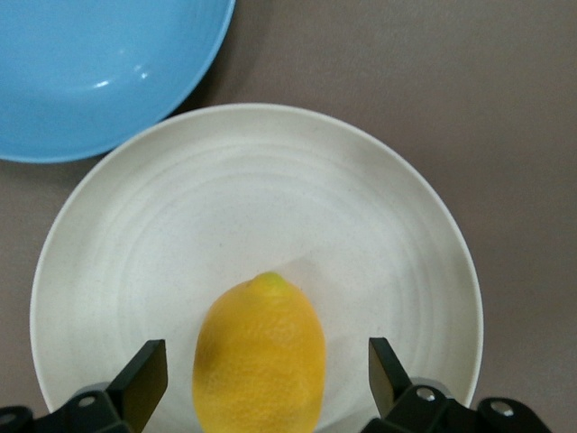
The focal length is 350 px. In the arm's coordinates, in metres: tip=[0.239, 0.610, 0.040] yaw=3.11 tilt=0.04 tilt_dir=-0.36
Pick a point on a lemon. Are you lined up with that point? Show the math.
Lemon: pixel (261, 351)
Going straight down, the gripper lands at: (267, 344)
Error right in the picture ≈ 0.000 m
Error up in the picture ≈ 0.006 m
Picture right, in the arm's axes = (cos(yaw), sin(yaw)) = (cos(3.11), sin(3.11)) = (-1.000, 0.032)
Picture up, in the arm's axes = (-sin(yaw), cos(yaw)) = (-0.032, -1.000)
Move = error right · picture right + error up · picture up = 0.000 · (-1.000, 0.032) + 0.006 · (-0.032, -1.000) = (0.000, -0.006) m
Goal = tip + move = (0.239, 0.610) + (0.000, -0.006) = (0.239, 0.604) m
Distance to move = √(0.000² + (-0.006)²) = 0.006 m
Lined up (within 0.02 m)? 0.006 < 0.02, so yes
